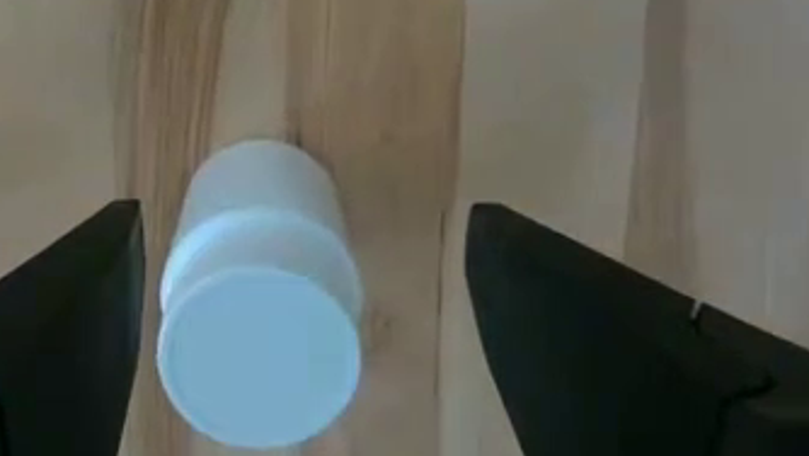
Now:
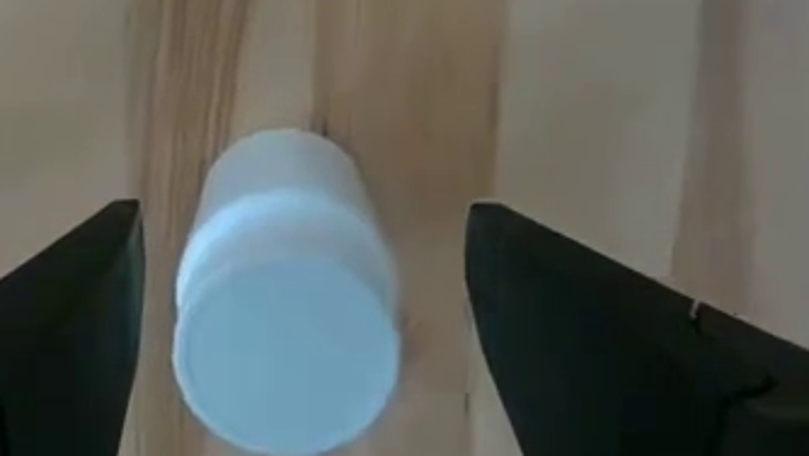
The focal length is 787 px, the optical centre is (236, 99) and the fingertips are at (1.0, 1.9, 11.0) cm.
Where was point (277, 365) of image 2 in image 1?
[252, 368]
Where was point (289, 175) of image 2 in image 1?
[265, 185]
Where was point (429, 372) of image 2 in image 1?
[394, 366]
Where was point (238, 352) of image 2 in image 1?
[217, 357]
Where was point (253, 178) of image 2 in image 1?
[232, 188]
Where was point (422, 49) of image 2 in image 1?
[388, 63]
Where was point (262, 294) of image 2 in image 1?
[239, 302]
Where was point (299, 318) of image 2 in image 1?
[271, 325]
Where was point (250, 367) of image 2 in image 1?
[228, 370]
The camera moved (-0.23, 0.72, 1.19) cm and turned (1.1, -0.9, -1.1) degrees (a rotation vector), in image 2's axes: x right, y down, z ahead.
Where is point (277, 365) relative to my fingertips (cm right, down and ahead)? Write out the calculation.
Same point in image 1: (252, 368)
Lens distortion: small
Without the rotation = (252, 368) rotated by (-1.1, 0.9, 1.1) degrees = (259, 385)
Disparity in y = 385 − 365 = 20 px
Pixels from centre = 385 − 99 = 286 px
Depth = (focal length × move down − pixels from centre × move ahead) ÷ disparity = (787 × 0.72 − 286 × 1.19) ÷ 20 = (566.64 − 340.34) ÷ 20 = 226.3 ÷ 20 = 11.3 cm
Right of the camera = (x − centre x) × depth ÷ focal length = (277 − 236) × 11.3 ÷ 787 = 0.6 cm
Down from the camera = (y − centre y) × depth ÷ focal length = (365 − 99) × 11.3 ÷ 787 = 3.8 cm
From the fingertips = (right, down, depth) − fingertips = (0.6, 3.8, 11.3) − (1.0, 1.9, 11.0) = (-0.4, 1.9, 0.3) cm
Between the fingers? no
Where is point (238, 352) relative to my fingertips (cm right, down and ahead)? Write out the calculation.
Same point in image 1: (217, 357)
Lens distortion: small
Without the rotation = (217, 357) rotated by (-1.1, 0.9, 1.1) degrees = (224, 373)
Disparity in y = 373 − 352 = 21 px
Pixels from centre = 373 − 99 = 274 px
Depth = (focal length × move down − pixels from centre × move ahead) ÷ disparity = (787 × 0.72 − 274 × 1.19) ÷ 21 = (566.64 − 326.06) ÷ 21 = 240.58 ÷ 21 = 11.5 cm
Right of the camera = (x − centre x) × depth ÷ focal length = (238 − 236) × 11.5 ÷ 787 = 0.0 cm
Down from the camera = (y − centre y) × depth ÷ focal length = (352 − 99) × 11.5 ÷ 787 = 3.7 cm
From the fingertips = (right, down, depth) − fingertips = (0.0, 3.7, 11.5) − (1.0, 1.9, 11.0) = (-1.0, 1.8, 0.5) cm
Between the fingers? no
